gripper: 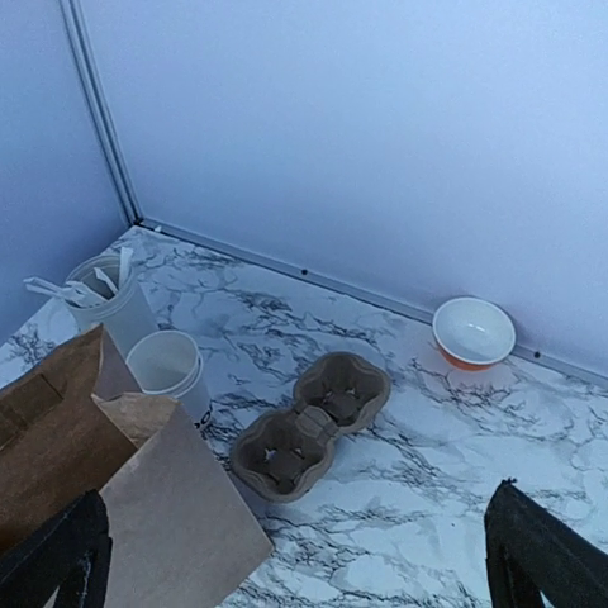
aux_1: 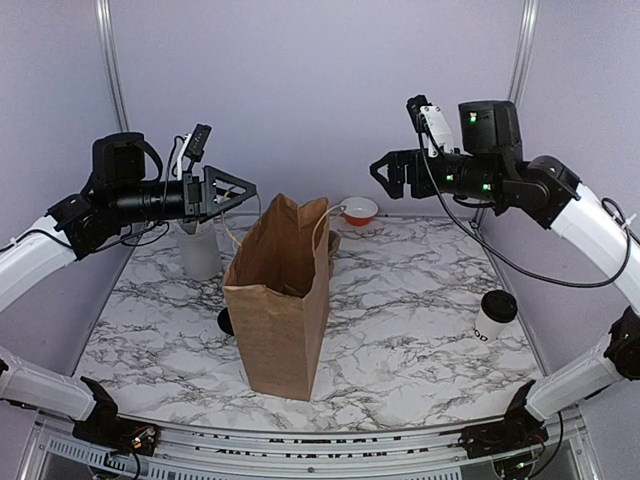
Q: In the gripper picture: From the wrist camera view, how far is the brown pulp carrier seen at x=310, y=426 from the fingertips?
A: 406 mm from the fingertips.
